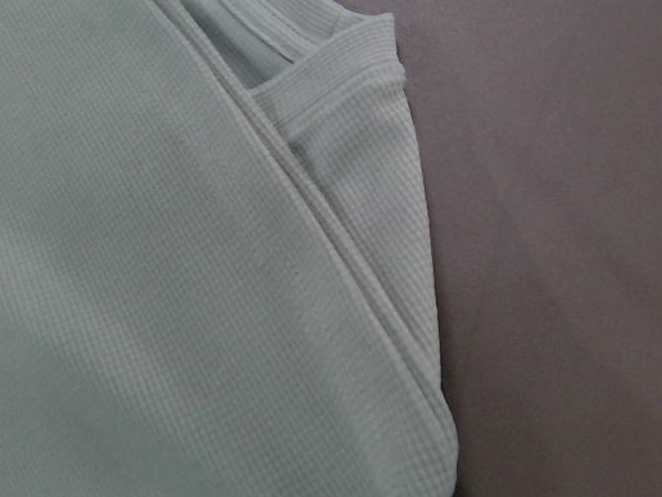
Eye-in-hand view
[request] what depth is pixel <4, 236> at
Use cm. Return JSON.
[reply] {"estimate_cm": 20.7}
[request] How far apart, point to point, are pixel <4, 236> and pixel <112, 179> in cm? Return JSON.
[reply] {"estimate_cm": 4.3}
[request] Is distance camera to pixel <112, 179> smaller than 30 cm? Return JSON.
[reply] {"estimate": true}
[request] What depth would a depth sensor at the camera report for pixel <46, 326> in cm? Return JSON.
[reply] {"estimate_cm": 19.4}
